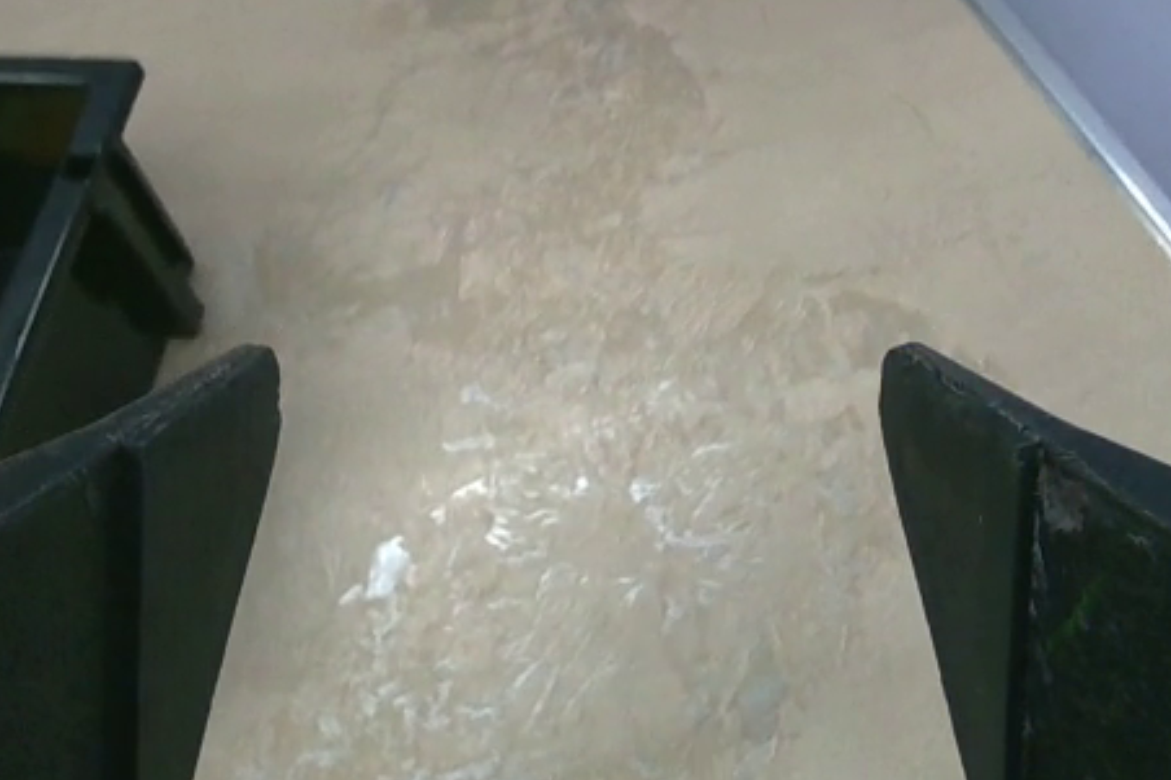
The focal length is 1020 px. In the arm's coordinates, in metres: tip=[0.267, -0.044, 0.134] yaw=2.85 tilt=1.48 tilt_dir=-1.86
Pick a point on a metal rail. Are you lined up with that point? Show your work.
Metal rail: pixel (1009, 14)
Spot straight below the gripper: (600, 604)
Offset right in the image ≈ 0.153 m
Offset up in the image ≈ 0.213 m
Image right, in the arm's axes = (cos(yaw), sin(yaw)) = (cos(2.85), sin(2.85)) = (-0.958, 0.287)
Image up, in the arm's axes = (-sin(yaw), cos(yaw)) = (-0.287, -0.958)
Move = offset right * image right + offset up * image up = 0.153 * (-0.958, 0.287) + 0.213 * (-0.287, -0.958) = (-0.208, -0.160) m
New position = tip + move = (0.267, -0.044) + (-0.208, -0.160) = (0.059, -0.204) m
Length of the move = sqrt((-0.208)^2 + (-0.160)^2) = 0.262 m
Lined up (within 0.02 m)? 0.262 >= 0.02, so no
